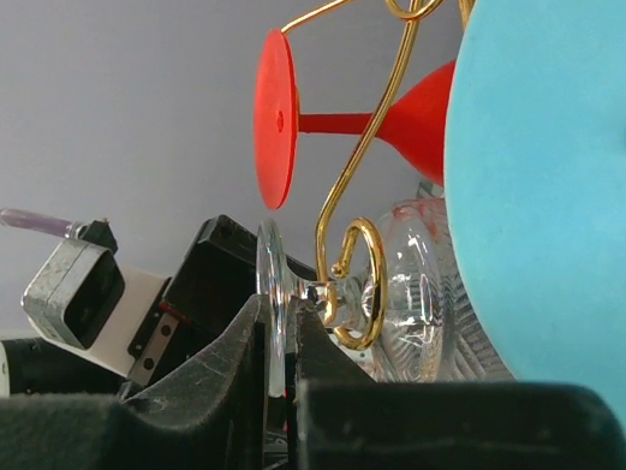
[request] I wonder if the point at (179, 355) is further away from the camera than the point at (362, 51).
[reply] No.
[request] For my depth test, please say which of the point at (95, 268) and the point at (88, 60) is the farther object. Tell me briefly.
[reply] The point at (88, 60) is more distant.
[request] please estimate depth for the point at (162, 54)
Tell me briefly.
[reply] It's about 62.8 centimetres away.
